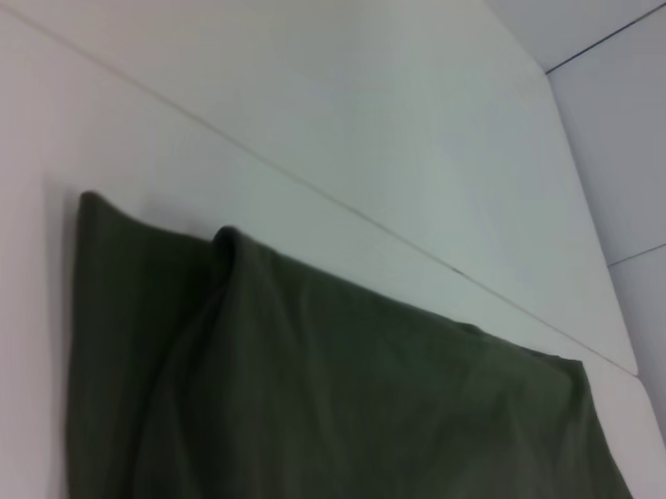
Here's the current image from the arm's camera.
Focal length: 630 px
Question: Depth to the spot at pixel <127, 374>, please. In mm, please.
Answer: The camera sees the spot at pixel <127, 374> at a depth of 275 mm.

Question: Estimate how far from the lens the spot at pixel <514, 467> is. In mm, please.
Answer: The z-distance from the camera to the spot at pixel <514, 467> is 472 mm.

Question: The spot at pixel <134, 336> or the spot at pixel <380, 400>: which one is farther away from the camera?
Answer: As for the spot at pixel <134, 336> and the spot at pixel <380, 400>, the farther away is the spot at pixel <380, 400>.

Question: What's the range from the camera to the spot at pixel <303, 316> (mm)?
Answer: Measured from the camera, the spot at pixel <303, 316> is 373 mm away.

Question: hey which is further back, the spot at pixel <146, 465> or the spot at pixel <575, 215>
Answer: Between the spot at pixel <146, 465> and the spot at pixel <575, 215>, the one lying at greater depth is the spot at pixel <575, 215>.

